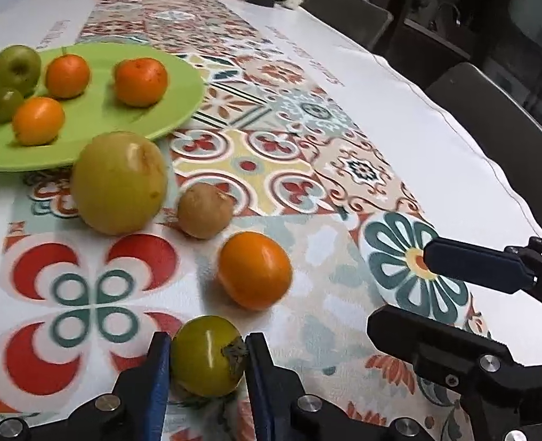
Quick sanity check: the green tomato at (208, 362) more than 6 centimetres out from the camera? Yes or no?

yes

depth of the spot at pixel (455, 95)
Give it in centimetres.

52.2 centimetres

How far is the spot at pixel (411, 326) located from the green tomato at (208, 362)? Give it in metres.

0.072 metres

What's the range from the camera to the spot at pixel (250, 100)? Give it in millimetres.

295 millimetres

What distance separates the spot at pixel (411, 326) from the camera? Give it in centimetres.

10.4 centimetres

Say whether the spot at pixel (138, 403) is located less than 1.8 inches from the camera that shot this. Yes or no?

no

